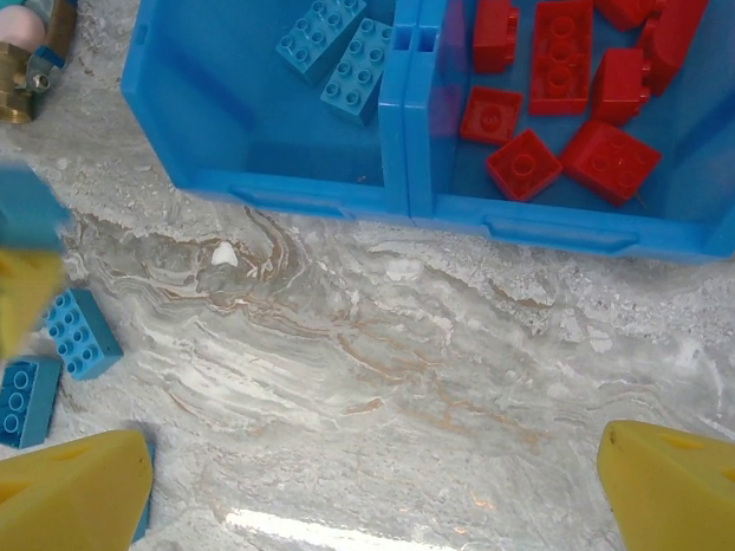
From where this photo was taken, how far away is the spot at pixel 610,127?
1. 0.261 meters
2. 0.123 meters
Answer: 1.
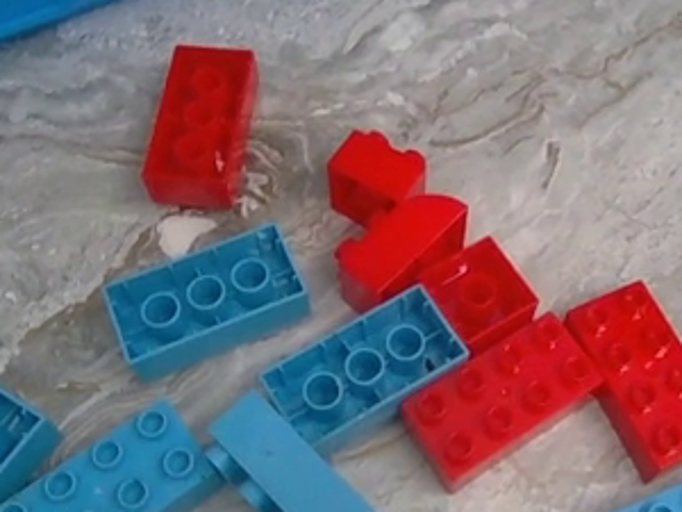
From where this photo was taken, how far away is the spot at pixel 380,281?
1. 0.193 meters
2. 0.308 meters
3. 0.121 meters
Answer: 2.
